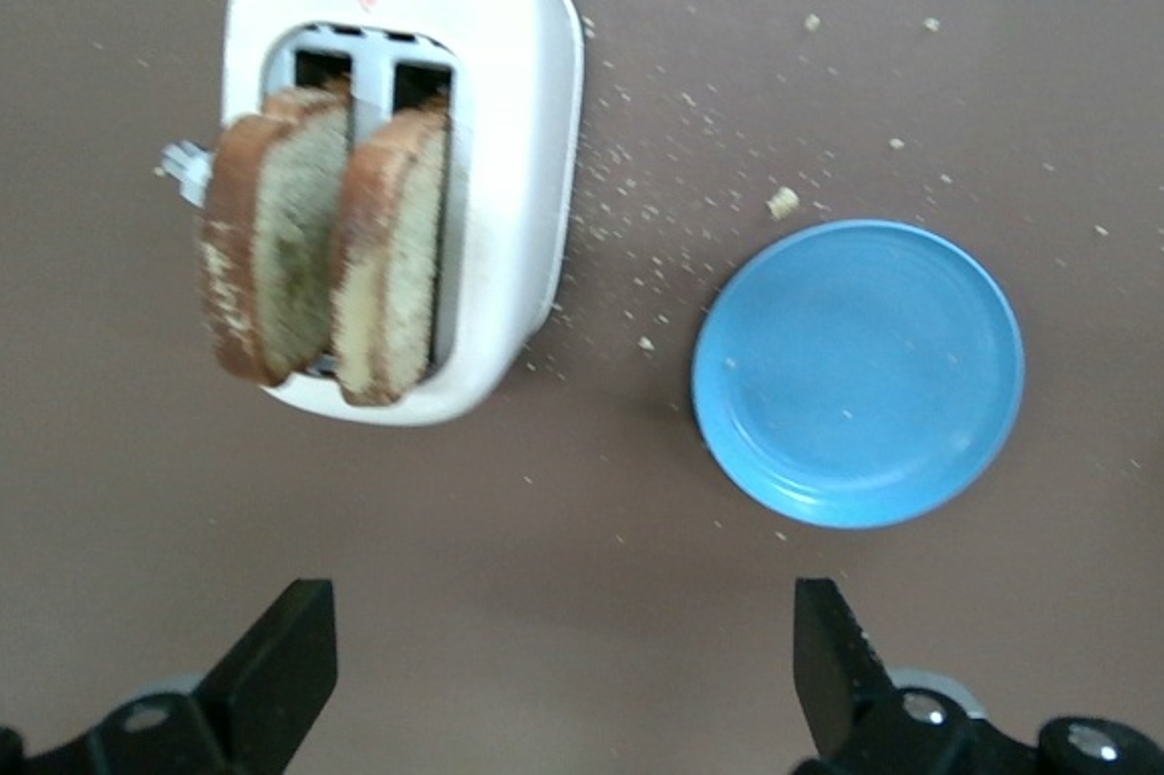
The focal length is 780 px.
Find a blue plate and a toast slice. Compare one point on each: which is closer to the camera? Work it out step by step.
Blue plate: at (858, 371), depth ≈ 49.4 cm
Toast slice: at (280, 160), depth ≈ 26.8 cm
Depths: 26.8 < 49.4
Answer: toast slice
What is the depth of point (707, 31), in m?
0.454
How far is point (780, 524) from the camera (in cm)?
52.8
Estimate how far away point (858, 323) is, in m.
0.485
